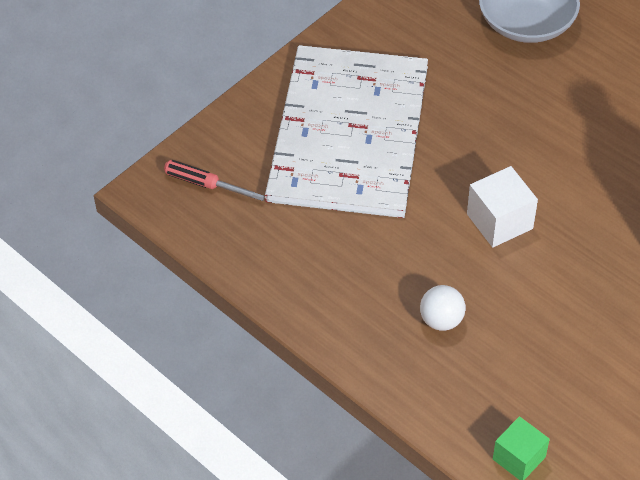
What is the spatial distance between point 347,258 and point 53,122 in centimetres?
129.7

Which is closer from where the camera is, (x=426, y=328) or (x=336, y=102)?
(x=426, y=328)

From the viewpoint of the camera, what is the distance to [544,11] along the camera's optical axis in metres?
1.605

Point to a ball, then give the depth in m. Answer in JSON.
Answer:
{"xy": [442, 307], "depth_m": 1.352}

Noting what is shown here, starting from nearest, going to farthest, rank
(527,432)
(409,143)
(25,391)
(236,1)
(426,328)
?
1. (25,391)
2. (527,432)
3. (426,328)
4. (409,143)
5. (236,1)

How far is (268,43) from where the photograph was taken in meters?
2.719

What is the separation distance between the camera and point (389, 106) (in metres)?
1.522

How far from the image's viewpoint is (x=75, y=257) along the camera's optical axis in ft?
8.047

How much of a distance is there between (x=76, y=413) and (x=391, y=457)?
1.488 metres

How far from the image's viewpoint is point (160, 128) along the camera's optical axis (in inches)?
102.66

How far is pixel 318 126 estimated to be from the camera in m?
1.508

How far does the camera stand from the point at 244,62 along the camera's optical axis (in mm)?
2693

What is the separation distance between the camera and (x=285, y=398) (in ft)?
7.535

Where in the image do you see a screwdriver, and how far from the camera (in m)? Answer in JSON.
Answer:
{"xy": [203, 178], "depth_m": 1.469}

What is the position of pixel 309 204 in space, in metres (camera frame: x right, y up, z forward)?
(-0.010, 0.033, 1.464)

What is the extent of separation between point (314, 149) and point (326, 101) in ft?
0.203

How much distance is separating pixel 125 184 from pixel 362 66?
26.6cm

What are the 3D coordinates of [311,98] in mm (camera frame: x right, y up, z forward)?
(-8, 139, 1529)

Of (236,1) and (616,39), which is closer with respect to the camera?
(616,39)
